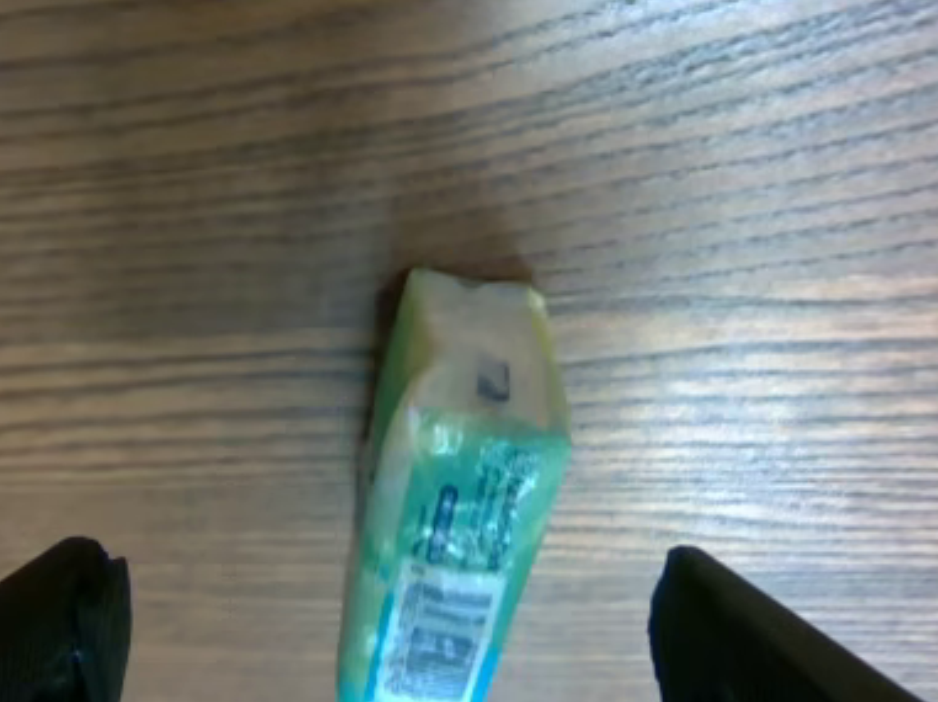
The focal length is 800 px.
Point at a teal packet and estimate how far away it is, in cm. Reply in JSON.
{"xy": [469, 429], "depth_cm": 11.3}
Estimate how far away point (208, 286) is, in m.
0.166
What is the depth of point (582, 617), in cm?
19.4
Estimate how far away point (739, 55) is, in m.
0.133
